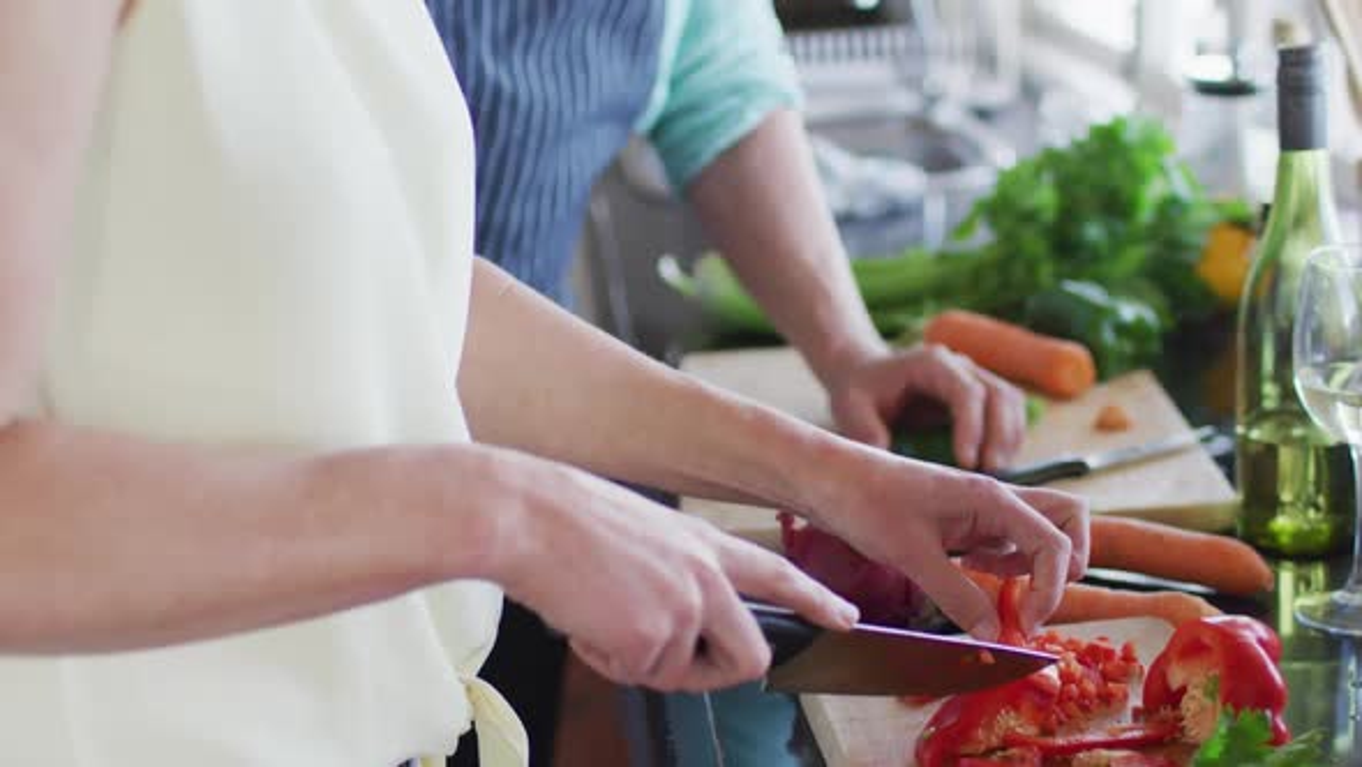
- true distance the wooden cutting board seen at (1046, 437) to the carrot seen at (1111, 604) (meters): 0.38
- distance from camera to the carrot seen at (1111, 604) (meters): 1.81
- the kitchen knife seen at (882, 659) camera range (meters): 1.60
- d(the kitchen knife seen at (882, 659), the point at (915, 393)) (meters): 0.57
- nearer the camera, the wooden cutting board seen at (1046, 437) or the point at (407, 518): point at (407, 518)
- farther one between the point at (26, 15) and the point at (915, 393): point at (915, 393)
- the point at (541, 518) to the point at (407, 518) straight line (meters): 0.06
